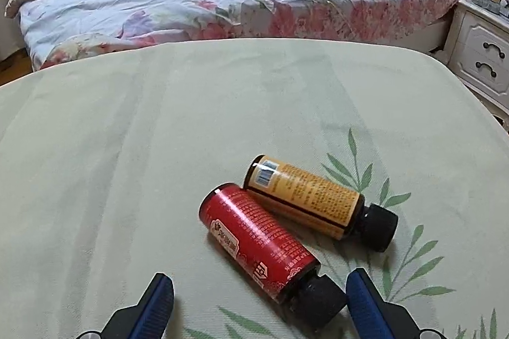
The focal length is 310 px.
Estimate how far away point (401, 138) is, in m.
0.187
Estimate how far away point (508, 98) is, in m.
1.100
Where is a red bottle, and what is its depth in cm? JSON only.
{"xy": [264, 249], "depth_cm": 11.5}
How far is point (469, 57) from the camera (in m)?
1.143
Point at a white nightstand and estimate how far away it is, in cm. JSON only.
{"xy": [498, 61], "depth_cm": 103.4}
